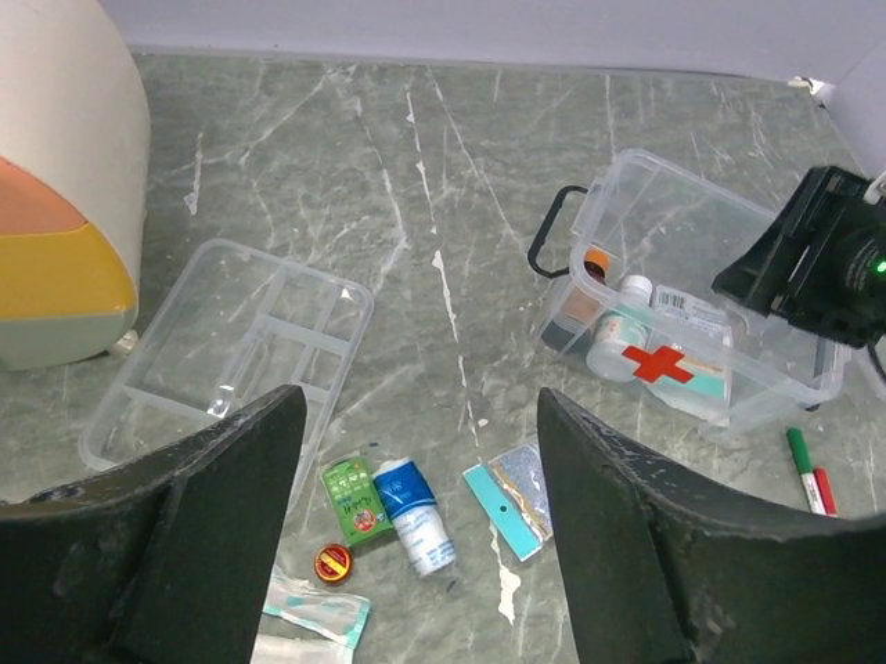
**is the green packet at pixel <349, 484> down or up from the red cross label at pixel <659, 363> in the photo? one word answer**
down

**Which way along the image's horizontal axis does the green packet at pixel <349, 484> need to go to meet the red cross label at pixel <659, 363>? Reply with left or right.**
right

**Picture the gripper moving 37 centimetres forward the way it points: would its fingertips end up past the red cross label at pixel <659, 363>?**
yes

